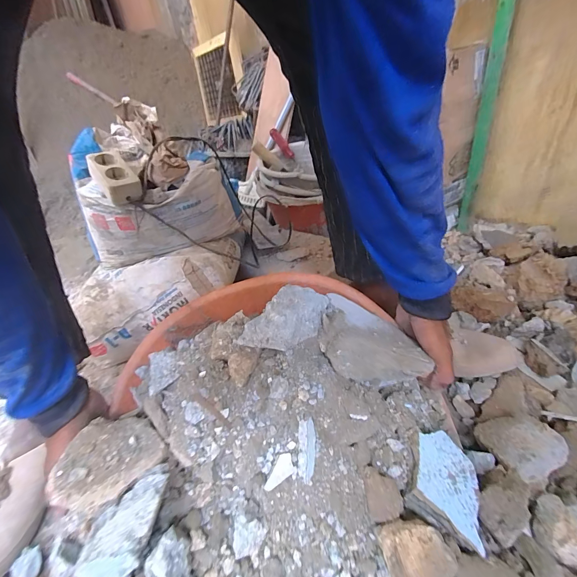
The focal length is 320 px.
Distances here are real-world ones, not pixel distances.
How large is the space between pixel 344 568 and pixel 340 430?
0.12 metres

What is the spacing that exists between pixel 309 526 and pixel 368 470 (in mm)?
78

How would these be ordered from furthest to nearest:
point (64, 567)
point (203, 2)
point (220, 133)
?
point (203, 2), point (220, 133), point (64, 567)

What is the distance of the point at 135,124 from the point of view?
0.74m

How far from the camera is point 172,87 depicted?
193.0 centimetres

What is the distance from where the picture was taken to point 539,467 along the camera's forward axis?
33.3cm

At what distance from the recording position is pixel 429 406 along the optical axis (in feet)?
1.26

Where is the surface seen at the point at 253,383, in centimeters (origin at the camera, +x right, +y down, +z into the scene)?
(-4.2, 11.1, 37.2)

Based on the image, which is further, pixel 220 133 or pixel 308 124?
pixel 220 133

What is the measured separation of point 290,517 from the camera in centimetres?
31.6

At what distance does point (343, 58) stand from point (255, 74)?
1099 millimetres

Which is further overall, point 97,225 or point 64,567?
point 97,225

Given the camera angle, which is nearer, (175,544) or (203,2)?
(175,544)

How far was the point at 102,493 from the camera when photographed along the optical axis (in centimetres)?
31.7

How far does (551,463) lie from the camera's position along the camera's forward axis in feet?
1.09

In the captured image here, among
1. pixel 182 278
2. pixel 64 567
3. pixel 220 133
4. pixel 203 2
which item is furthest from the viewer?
pixel 203 2

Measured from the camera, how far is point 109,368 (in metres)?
0.64

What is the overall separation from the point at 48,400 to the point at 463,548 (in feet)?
1.44

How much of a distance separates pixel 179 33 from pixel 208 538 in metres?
2.58

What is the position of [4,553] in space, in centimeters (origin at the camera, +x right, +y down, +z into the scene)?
(-33.3, 31.1, 37.2)

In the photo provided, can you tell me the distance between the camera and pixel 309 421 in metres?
0.34

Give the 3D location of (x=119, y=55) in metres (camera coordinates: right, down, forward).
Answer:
(-1.042, -1.430, 1.951)

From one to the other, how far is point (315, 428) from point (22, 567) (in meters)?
0.38
